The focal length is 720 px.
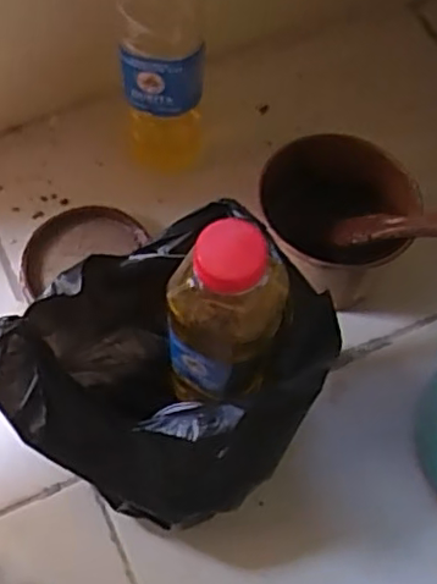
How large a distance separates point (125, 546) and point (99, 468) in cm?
8.4

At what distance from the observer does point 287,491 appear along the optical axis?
44.9 centimetres

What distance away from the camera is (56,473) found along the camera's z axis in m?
0.448

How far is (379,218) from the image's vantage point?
1.538 ft

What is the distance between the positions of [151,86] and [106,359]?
6.97 inches

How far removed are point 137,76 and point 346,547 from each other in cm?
32.1

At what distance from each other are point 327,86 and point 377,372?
0.247 m

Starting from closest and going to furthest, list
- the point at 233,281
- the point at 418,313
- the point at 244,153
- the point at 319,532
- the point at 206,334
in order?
the point at 233,281, the point at 206,334, the point at 319,532, the point at 418,313, the point at 244,153

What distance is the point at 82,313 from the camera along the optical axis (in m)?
0.437

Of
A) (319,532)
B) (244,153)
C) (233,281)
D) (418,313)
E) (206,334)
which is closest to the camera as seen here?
(233,281)

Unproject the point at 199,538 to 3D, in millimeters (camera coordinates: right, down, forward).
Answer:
(-12, 151, 438)

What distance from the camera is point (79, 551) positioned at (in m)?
0.430

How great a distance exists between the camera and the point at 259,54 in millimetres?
602

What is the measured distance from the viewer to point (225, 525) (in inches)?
17.39

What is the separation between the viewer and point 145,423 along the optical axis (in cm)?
35.2

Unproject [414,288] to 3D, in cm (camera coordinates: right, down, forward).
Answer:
(13.2, -0.2, 49.4)

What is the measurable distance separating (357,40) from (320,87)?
55 mm

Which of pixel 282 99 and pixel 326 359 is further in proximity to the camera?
pixel 282 99

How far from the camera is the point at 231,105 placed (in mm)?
577

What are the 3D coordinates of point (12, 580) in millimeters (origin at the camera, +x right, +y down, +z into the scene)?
(-123, 173, 420)

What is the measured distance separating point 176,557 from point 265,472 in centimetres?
9.0

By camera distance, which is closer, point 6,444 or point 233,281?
point 233,281

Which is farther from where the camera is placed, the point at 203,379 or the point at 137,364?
the point at 137,364
